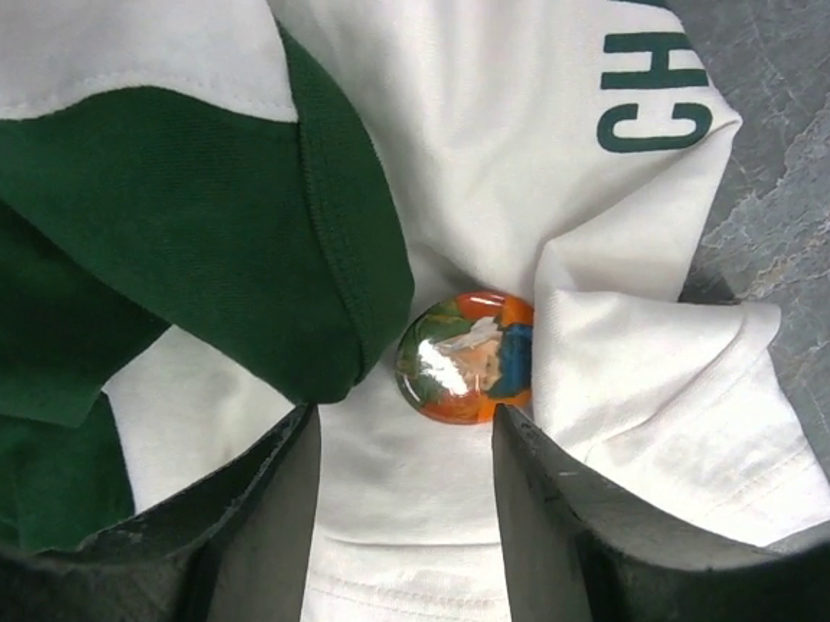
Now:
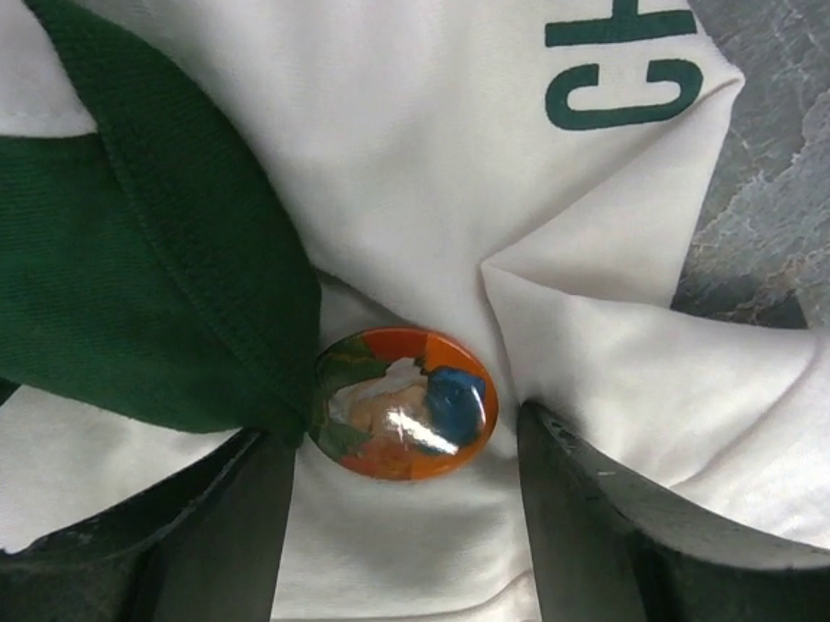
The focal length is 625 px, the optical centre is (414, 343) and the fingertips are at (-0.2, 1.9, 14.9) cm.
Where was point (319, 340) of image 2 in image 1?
[411, 311]
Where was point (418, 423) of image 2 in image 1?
[490, 371]
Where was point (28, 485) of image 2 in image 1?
[163, 415]
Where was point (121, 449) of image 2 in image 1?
[237, 394]
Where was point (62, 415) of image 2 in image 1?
[198, 358]
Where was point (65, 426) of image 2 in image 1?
[198, 369]
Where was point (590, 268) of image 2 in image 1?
[616, 258]
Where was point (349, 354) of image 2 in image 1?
[443, 315]
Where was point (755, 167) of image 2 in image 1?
[750, 187]
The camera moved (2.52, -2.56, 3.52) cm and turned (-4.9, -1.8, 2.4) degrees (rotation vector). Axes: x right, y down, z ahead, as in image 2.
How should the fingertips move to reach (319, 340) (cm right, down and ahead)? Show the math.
Match in image 1: (411, 311)
Lens distortion: small
Corrected for the turn = (411, 311) rotated by (4.9, 1.8, -2.4) degrees = (428, 257)
Disparity in x = 428 - 319 = 109 px
Pixels from centre = 428 - 414 = 14 px
Depth = (focal length * move right - pixels from centre * move ahead) / disparity = (625 * 2.52 - 14 * 3.52) / 109 = (1575 - 49.28) / 109 = 1525.72 / 109 = 14.0 cm
Right of the camera = (x - centre x) * depth / focal length = (319 - 414) * 14.0 / 625 = -2.1 cm
Down from the camera = (y - centre y) * depth / focal length = (340 - 343) * 14.0 / 625 = -0.1 cm
Offset = (right, down, depth) - fingertips = (-2.1, -0.1, 14.0) - (-0.2, 1.9, 14.9) = (-1.9, -2.0, -0.9) cm
Between the fingers? no
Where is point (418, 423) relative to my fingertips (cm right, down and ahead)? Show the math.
Match in image 1: (490, 371)
Lens distortion: small
Corrected for the turn = (490, 371) rotated by (4.9, 1.8, -2.4) degrees = (510, 314)
Disparity in y = 314 - 423 = -109 px
Pixels from centre = 314 - 343 = -29 px
Depth = (focal length * move down - pixels from centre * move ahead) / disparity = (625 * (-2.56) - (-29) * 3.52) / (-109) = (-1600 - (-102.08)) / (-109) = -1497.92 / (-109) = 13.7 cm
Right of the camera = (x - centre x) * depth / focal length = (418 - 414) * 13.7 / 625 = 0.1 cm
Down from the camera = (y - centre y) * depth / focal length = (423 - 343) * 13.7 / 625 = 1.8 cm
Offset = (right, down, depth) - fingertips = (0.1, 1.8, 13.7) - (-0.2, 1.9, 14.9) = (0.3, -0.1, -1.2) cm
Between the fingers? yes
